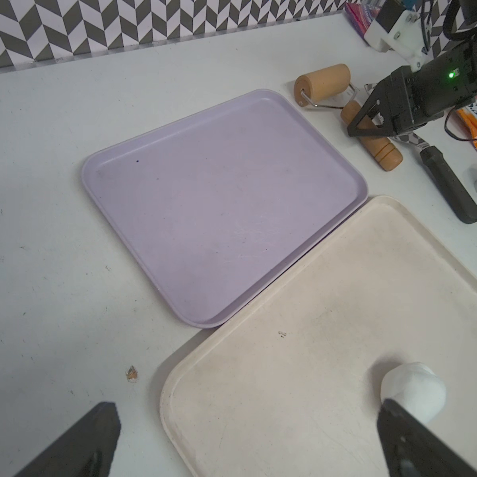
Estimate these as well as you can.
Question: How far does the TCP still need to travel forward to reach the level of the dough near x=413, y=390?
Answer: 10.0 centimetres.

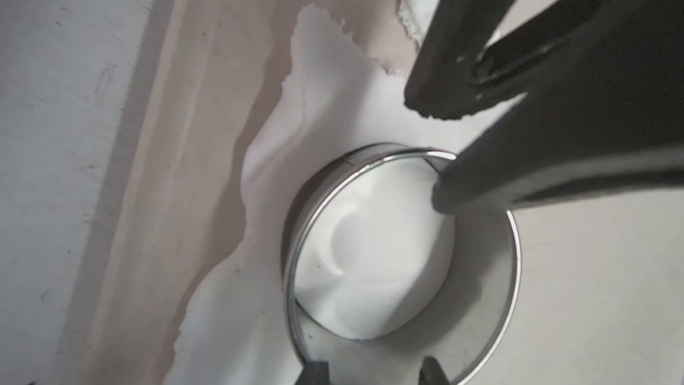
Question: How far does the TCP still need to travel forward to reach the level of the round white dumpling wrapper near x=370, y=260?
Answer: 3.7 centimetres.

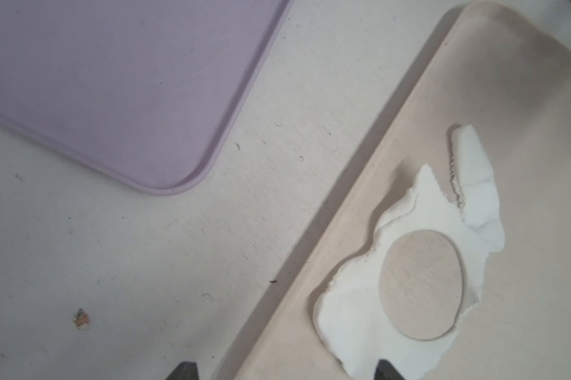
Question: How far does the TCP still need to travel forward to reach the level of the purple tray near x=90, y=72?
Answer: 14.9 centimetres.

